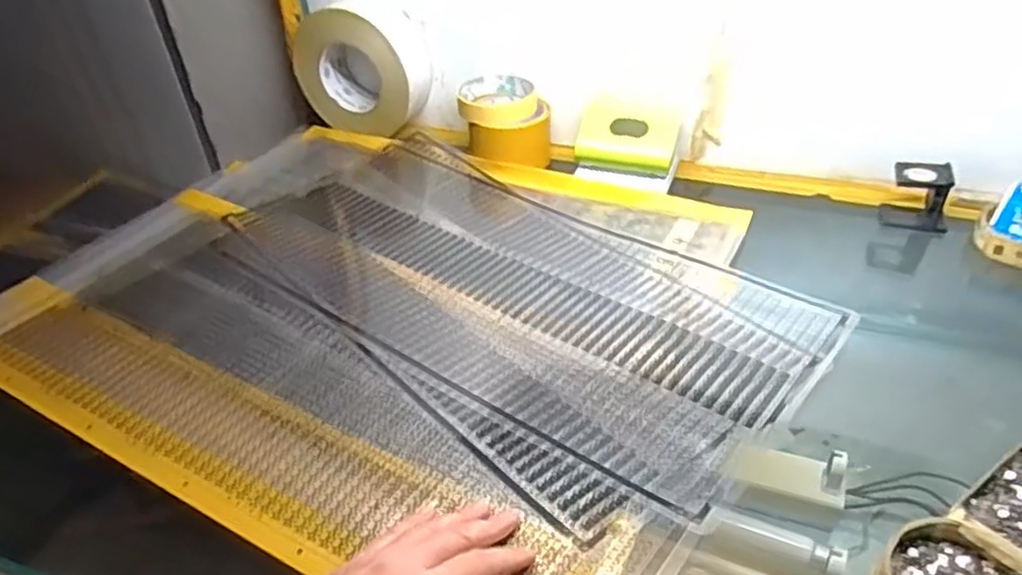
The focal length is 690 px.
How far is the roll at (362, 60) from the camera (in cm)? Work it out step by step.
Endpoints: (292, 68), (432, 68)
Physical size ≈ 16.0 cm
Size in pixels = 432 - 292 = 140 px
Depth = focal length × physical size / size in pixels = 690 × 16.0 / 140 = 78.9 cm
